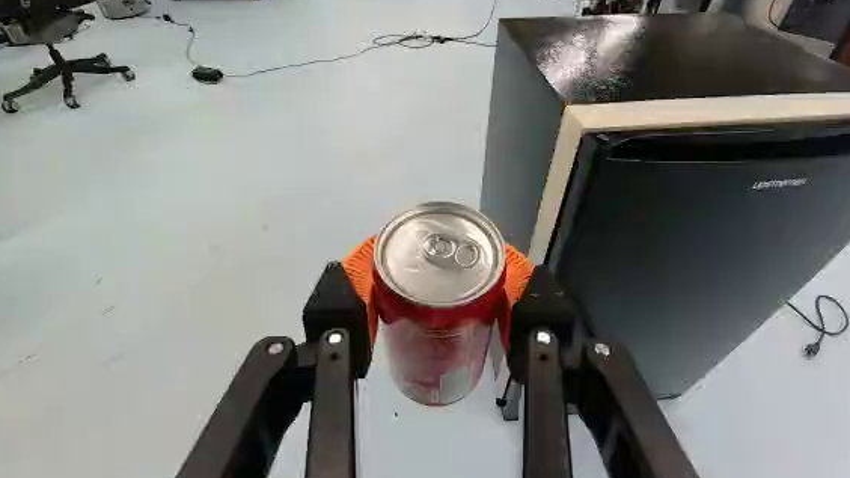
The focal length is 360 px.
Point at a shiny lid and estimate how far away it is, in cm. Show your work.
Location: (439, 252)
Edges: (374, 254), (504, 254)
Apparent span = 504 - 374 = 130 px
Physical span: about 6.0 cm
Distance = focal length * physical span / apparent span = 360 * 6.0 / 130 = 16.6 cm
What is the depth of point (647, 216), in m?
0.43
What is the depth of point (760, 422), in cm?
88.9
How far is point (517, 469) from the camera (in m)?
0.78
